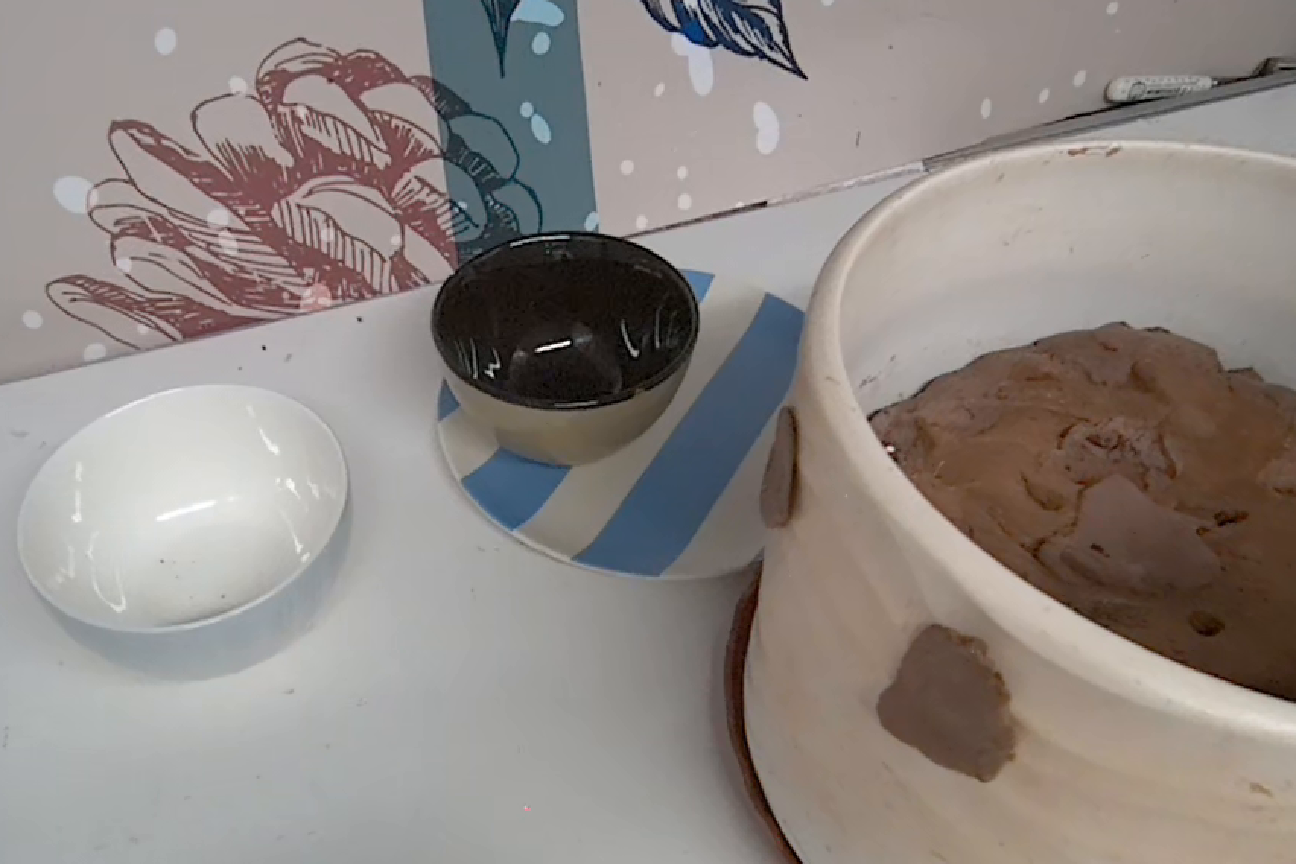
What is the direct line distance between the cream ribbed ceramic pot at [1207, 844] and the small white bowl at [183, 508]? 0.356 meters
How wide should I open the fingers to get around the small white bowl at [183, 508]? 0.115 meters
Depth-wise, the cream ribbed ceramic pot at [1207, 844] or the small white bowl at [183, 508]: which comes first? the cream ribbed ceramic pot
